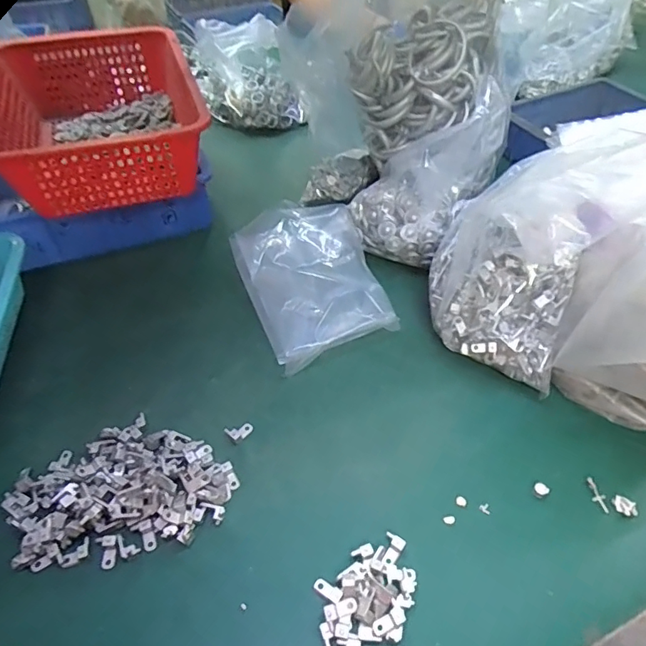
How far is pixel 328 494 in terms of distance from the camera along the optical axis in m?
0.419

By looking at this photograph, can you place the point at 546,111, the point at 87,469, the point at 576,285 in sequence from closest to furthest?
1. the point at 87,469
2. the point at 576,285
3. the point at 546,111

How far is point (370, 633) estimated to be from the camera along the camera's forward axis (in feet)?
1.127

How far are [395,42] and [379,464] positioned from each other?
1.634 feet

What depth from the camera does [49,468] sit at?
0.446 m

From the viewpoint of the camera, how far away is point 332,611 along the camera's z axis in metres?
0.347

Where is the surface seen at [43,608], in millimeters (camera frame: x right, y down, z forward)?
(-215, 220, 373)

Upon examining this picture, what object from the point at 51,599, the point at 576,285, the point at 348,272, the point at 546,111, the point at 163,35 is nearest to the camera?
the point at 51,599

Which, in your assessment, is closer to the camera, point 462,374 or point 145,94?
point 462,374

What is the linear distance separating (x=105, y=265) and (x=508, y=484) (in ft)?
1.938

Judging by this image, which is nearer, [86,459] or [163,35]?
[86,459]

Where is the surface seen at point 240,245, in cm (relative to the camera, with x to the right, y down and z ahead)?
(-9.7, -9.1, 57.1)

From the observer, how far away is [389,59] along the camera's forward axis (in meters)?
0.574

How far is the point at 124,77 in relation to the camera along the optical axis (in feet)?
2.208

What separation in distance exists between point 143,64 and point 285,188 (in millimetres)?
262

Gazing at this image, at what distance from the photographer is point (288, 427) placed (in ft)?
1.530

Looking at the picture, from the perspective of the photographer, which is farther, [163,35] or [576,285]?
[163,35]

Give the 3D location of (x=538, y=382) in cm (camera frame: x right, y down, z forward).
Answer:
(21.3, 5.9, 47.1)

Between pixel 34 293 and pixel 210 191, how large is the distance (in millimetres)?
251

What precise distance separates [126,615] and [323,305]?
1.103 ft

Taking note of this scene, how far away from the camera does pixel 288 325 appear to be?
539 mm

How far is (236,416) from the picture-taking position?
0.474 metres

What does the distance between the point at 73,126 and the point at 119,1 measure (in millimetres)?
2005
